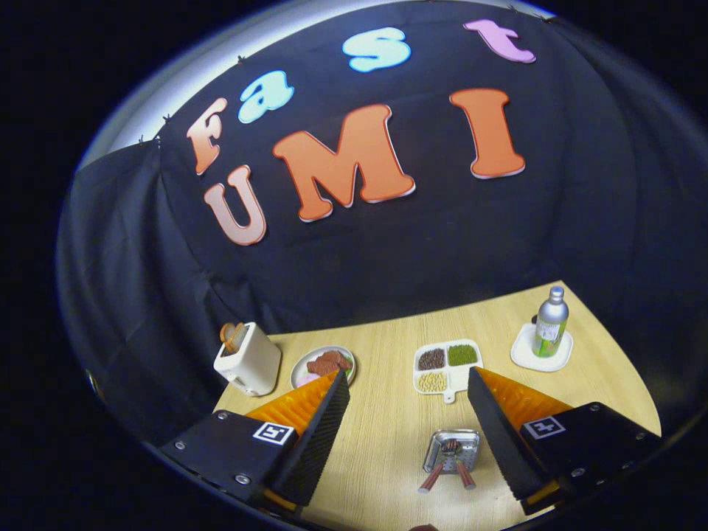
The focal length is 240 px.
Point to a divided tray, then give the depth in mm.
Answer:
(447, 365), 461 mm

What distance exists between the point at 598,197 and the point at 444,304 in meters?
0.676

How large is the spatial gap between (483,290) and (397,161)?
1.745ft

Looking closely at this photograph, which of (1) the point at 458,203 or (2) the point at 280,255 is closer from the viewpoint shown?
(1) the point at 458,203

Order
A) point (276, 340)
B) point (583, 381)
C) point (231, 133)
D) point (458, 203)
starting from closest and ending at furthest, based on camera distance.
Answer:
point (583, 381) → point (458, 203) → point (231, 133) → point (276, 340)

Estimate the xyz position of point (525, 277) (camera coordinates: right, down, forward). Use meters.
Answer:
(0.544, 0.041, 0.633)

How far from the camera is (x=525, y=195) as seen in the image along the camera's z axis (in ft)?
1.662

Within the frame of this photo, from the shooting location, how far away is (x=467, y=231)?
616 mm

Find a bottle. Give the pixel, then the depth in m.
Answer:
(552,321), 0.296 m

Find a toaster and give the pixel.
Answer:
(247, 359)

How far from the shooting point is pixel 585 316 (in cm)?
36.9

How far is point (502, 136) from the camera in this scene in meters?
0.443

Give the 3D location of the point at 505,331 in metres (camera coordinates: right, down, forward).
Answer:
(0.362, 0.187, 0.484)

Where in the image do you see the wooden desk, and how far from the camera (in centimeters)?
[385,413], 41.0 centimeters

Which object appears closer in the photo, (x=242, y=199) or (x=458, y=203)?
(x=458, y=203)

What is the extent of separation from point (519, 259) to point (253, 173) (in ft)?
2.975

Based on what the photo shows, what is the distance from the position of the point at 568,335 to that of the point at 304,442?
572mm

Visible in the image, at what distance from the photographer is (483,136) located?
46.2 centimetres

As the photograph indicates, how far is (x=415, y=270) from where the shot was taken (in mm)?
731

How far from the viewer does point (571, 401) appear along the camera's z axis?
228mm

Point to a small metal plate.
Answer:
(464, 459)

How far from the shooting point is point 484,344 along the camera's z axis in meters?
0.480
